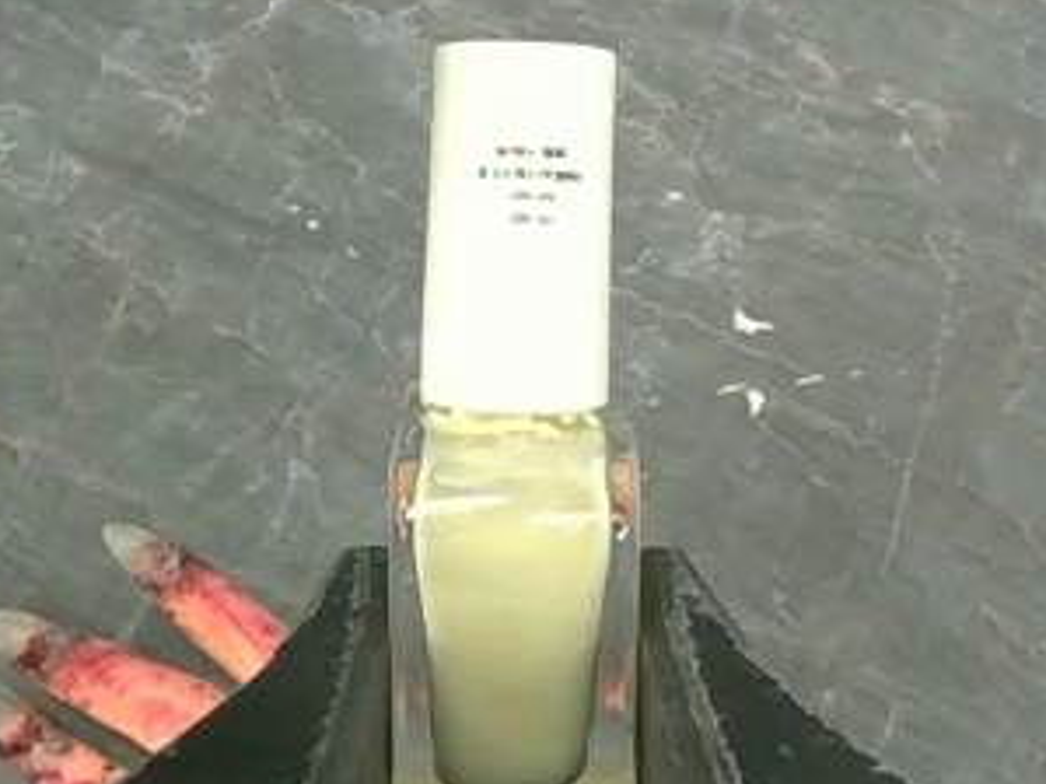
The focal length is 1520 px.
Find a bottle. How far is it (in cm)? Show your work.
Position in the image: (512, 456)
Edges: (400, 448), (631, 448)
Apparent size = 631 - 400 = 231 px
Actual size ≈ 1.9 cm
Depth = focal length * actual size / apparent size = 1520 * 1.9 / 231 = 12.5 cm
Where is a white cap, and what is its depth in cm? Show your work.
Position in the image: (512, 351)
Edges: (512, 412), (524, 45)
Apparent size = sqrt((524 - 512)^2 + (412 - 45)^2) = 367 px
Actual size ≈ 3.0 cm
Depth = focal length * actual size / apparent size = 1520 * 3.0 / 367 = 12.4 cm
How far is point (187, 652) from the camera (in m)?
0.327
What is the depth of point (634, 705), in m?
0.121
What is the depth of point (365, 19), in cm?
44.8
